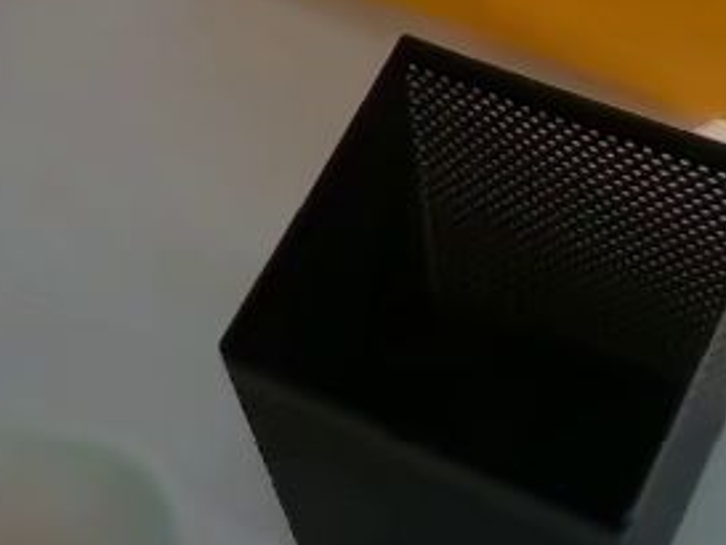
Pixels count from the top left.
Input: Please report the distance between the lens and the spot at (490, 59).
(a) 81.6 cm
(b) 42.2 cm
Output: (b)
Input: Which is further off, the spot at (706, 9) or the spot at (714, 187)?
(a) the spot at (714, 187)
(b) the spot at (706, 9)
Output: (b)
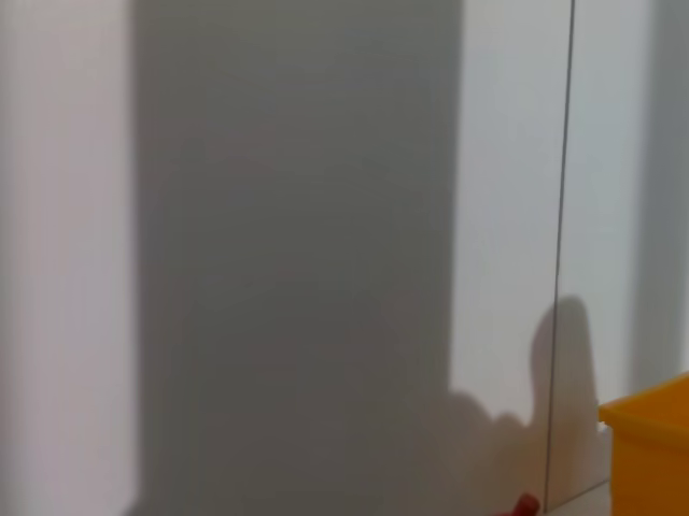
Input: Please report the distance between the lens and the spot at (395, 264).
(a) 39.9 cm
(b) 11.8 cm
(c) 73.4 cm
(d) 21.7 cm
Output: (a)
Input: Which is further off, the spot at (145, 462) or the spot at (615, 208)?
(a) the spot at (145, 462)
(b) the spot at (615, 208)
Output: (b)
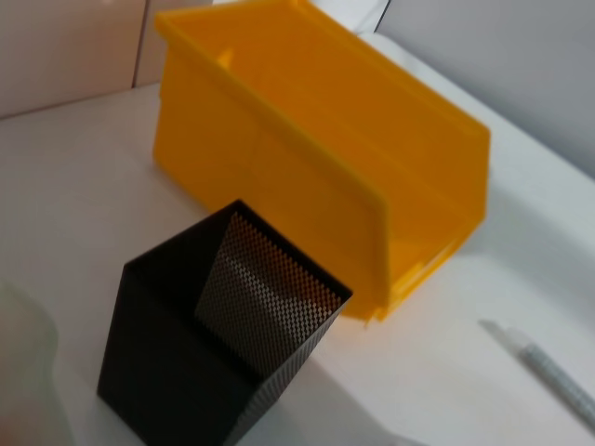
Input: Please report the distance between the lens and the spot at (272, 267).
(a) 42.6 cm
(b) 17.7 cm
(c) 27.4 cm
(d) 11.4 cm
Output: (c)
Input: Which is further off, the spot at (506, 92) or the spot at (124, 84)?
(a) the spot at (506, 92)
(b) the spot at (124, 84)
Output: (a)
